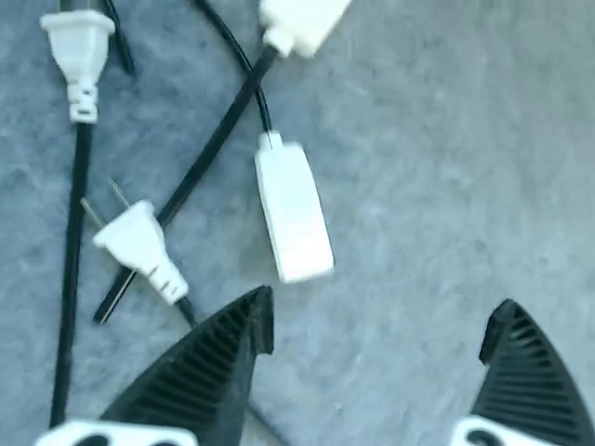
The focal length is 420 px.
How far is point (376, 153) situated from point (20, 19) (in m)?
0.153

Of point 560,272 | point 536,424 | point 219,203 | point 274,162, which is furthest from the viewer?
point 560,272

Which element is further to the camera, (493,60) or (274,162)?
(493,60)

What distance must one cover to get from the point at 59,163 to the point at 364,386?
0.525 ft

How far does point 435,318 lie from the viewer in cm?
19.5

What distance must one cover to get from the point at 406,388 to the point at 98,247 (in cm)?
14.8

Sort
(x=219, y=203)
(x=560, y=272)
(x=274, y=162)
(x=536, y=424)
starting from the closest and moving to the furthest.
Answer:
(x=536, y=424), (x=274, y=162), (x=219, y=203), (x=560, y=272)

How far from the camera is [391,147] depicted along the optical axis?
188 mm

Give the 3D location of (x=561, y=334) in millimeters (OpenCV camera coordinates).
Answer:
(124, 55, 206)

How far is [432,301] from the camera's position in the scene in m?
0.195

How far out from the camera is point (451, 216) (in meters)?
0.195

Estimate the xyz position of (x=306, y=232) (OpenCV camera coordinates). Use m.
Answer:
(-0.001, 0.003, 0.155)

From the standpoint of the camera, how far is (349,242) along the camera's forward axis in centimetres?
18.7

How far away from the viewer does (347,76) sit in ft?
0.605

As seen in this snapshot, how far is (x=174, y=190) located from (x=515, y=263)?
160 millimetres

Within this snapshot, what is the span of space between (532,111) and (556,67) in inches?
1.00

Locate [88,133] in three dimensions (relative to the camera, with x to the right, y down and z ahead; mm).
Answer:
(-86, -35, 165)

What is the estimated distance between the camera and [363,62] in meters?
0.186

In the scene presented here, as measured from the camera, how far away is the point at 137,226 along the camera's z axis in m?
0.160

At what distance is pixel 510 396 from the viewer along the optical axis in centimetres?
8.3

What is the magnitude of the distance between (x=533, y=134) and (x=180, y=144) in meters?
0.162

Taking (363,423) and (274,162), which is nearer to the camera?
(274,162)
